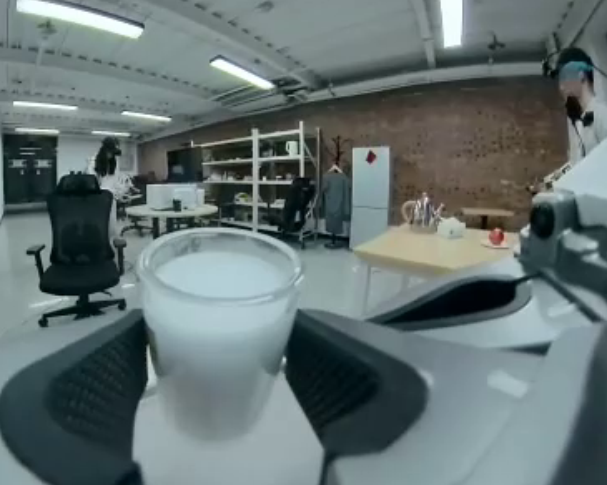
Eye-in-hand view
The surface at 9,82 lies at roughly 1.24 metres from the camera.
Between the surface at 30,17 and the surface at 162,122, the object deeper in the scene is the surface at 162,122.
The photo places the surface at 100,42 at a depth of 1.31 metres.
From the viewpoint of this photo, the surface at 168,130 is 3.53 metres away.
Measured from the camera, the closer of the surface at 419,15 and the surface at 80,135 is the surface at 419,15.
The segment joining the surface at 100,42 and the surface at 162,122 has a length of 2.30 metres.
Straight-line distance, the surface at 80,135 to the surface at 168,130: 1.65 metres.
